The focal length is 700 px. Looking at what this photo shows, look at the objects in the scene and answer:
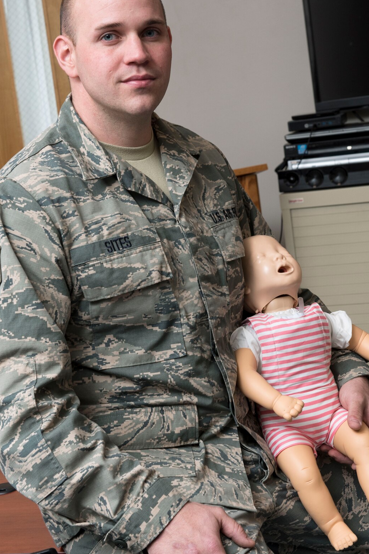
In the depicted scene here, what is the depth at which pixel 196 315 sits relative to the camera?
4.44 feet

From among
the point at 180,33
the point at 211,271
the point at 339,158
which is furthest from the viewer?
the point at 180,33

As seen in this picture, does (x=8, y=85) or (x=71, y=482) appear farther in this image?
(x=8, y=85)

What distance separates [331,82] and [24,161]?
1.94 meters

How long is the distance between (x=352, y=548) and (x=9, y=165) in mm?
1019

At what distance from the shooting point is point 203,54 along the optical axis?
3208 millimetres

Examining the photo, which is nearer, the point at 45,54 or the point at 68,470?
the point at 68,470

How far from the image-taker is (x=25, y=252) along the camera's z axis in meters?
1.18

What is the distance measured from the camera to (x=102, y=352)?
1.27m

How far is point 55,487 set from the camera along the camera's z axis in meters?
1.11

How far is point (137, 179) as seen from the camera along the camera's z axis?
137 cm

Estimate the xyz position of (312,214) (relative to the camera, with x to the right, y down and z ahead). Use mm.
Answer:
(482, -233, 2644)

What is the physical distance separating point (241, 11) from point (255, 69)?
258mm

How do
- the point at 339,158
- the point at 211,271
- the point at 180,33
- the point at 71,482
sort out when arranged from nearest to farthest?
1. the point at 71,482
2. the point at 211,271
3. the point at 339,158
4. the point at 180,33

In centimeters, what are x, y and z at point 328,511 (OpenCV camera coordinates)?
(27, 43, 131)

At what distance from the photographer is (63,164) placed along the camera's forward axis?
131cm

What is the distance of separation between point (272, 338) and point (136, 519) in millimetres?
478

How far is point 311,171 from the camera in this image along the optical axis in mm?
2610

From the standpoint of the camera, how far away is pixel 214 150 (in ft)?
5.40

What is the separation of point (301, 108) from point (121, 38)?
6.42ft

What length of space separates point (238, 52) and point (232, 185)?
1737mm

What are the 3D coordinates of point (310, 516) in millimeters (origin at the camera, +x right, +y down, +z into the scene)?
(247, 467, 1382)

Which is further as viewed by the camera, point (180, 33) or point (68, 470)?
point (180, 33)
